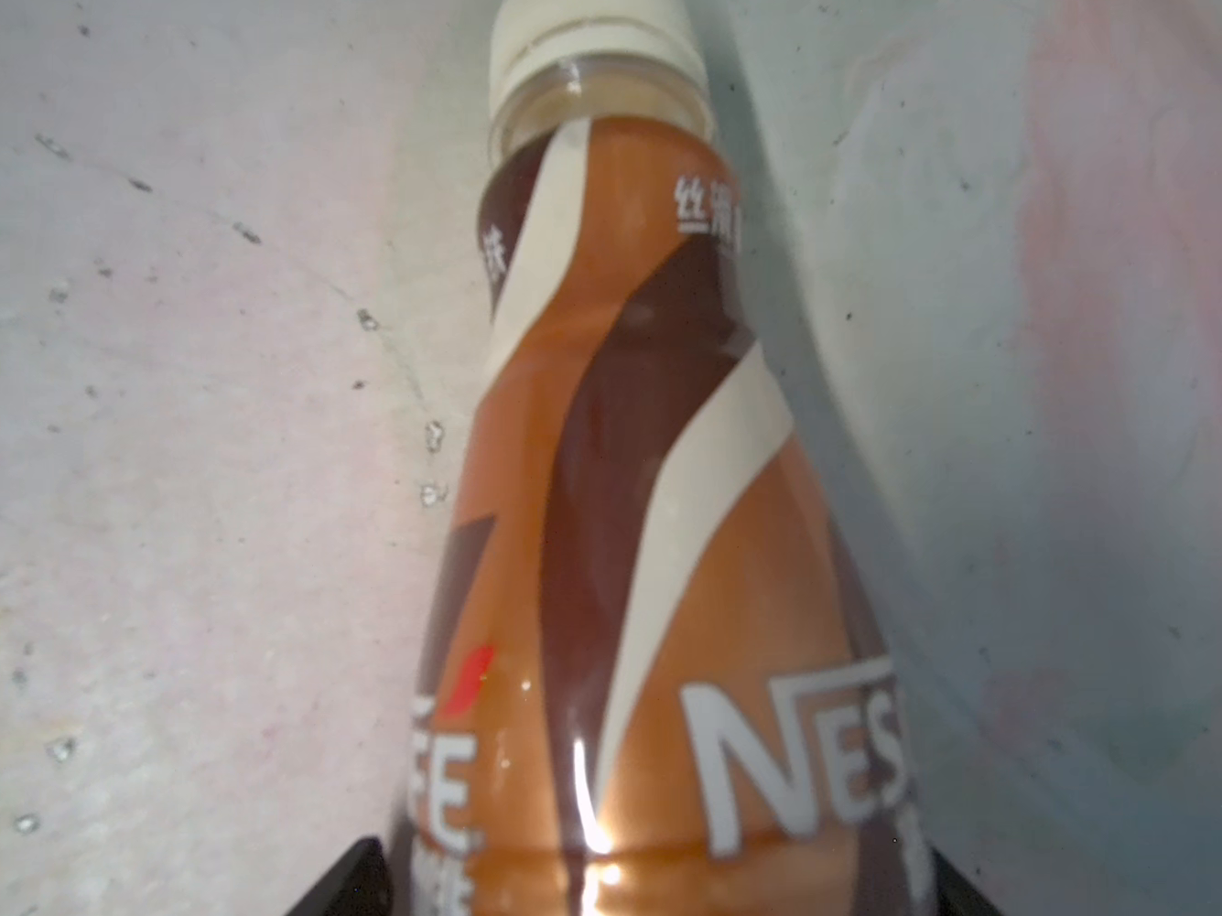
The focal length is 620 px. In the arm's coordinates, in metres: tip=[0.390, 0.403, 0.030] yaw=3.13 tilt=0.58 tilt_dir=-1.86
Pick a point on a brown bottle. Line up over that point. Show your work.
Brown bottle: pixel (675, 868)
Where the gripper would land: (606, 833)
Offset right in the image ≈ -0.002 m
Offset up in the image ≈ 0.016 m (measured parallel to the ground, though from here the point appears below the landing spot)
Image right, in the arm's axes = (cos(yaw), sin(yaw)) = (cos(3.13), sin(3.13)) = (-1.000, 0.012)
Image up, in the arm's axes = (-sin(yaw), cos(yaw)) = (-0.012, -1.000)
Move = offset right × image right + offset up × image up = -0.002 × (-1.000, 0.012) + 0.016 × (-0.012, -1.000) = (0.002, -0.016) m
Goal = tip + move = (0.390, 0.403) + (0.002, -0.016) = (0.392, 0.387) m
Length of the move = √(0.002² + (-0.016)²) = 0.016 m
Lined up before moving (within 0.02 m)? 0.016 < 0.02, so yes
